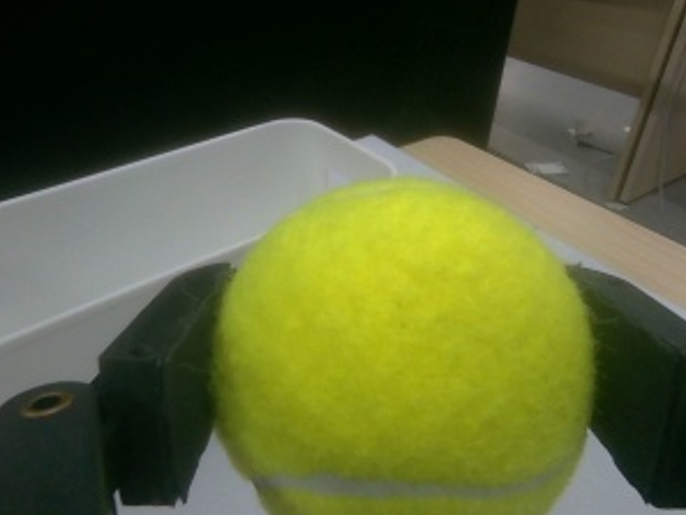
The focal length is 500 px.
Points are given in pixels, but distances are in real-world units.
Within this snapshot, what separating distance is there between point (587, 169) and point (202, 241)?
1.857m

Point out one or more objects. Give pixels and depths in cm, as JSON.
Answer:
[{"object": "bin", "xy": [70, 271], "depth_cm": 25.1}, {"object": "tennis ball", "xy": [403, 356], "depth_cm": 6.0}]

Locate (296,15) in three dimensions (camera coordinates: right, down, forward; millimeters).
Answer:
(-103, -543, 1125)

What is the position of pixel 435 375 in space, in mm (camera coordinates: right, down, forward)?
(11, 14, 59)

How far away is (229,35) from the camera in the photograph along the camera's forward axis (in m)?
1.072

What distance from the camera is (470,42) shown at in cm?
125.3

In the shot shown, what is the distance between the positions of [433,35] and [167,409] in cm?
137.4

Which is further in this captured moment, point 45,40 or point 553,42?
point 553,42

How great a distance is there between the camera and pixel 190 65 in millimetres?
1062

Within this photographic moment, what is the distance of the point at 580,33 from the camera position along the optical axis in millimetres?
1581

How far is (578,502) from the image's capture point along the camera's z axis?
8.17 inches

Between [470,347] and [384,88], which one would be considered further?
[384,88]

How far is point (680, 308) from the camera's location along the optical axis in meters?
0.311

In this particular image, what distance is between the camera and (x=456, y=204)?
0.225 ft

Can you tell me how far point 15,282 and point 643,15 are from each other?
1.698 m

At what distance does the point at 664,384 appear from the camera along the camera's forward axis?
0.062m

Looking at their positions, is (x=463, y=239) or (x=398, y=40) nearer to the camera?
(x=463, y=239)
